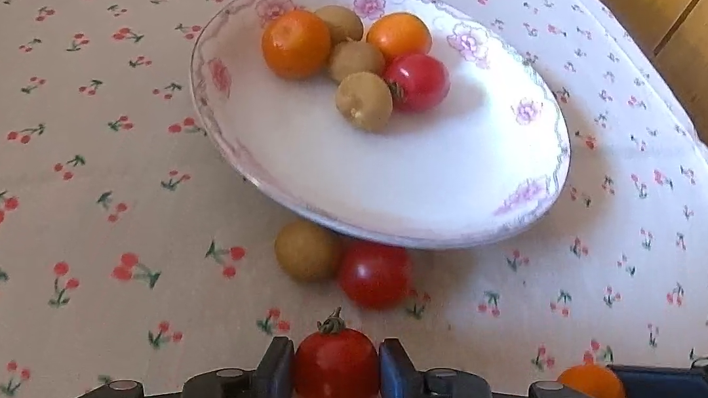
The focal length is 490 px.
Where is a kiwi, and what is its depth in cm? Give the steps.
Pixel: (307, 250)
Opposite edges: (275, 238), (337, 267)
Size in the image = √((337 - 275)² + (267 - 238)²) = 68 px
Physical size ≈ 2.5 cm
Distance from the camera = focal length · physical size / size in the image = 490 · 2.5 / 68 = 18.0 cm
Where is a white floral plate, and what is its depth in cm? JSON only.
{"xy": [407, 189], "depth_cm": 21.9}
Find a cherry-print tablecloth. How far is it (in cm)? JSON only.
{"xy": [14, 189], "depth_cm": 17.9}
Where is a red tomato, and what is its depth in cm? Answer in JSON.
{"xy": [374, 275], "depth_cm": 17.8}
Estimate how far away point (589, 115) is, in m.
0.30
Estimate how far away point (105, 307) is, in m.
0.17
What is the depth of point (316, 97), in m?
0.24
